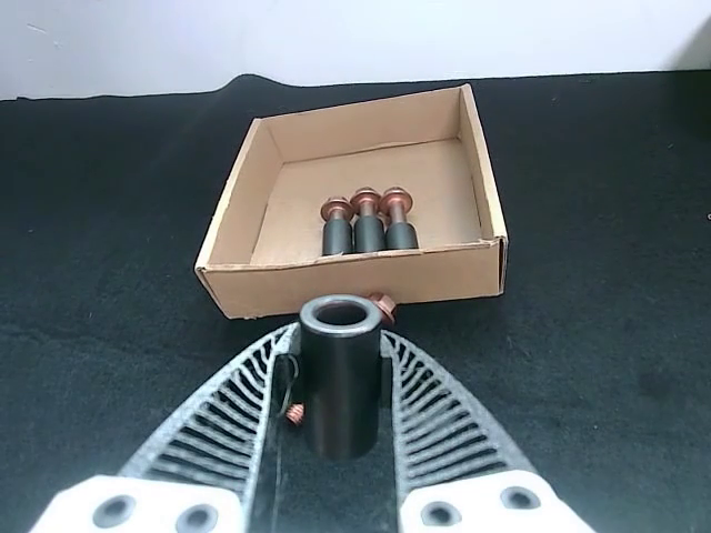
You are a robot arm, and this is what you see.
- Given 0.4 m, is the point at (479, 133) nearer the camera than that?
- yes
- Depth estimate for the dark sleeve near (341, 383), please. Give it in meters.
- 0.118 m
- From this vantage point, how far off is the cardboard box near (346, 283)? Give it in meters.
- 0.250 m
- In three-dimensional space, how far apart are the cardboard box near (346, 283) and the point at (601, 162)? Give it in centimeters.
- 18.7 cm
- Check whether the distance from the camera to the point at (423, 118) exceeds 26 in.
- no
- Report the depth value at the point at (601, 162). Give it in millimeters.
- 316 mm
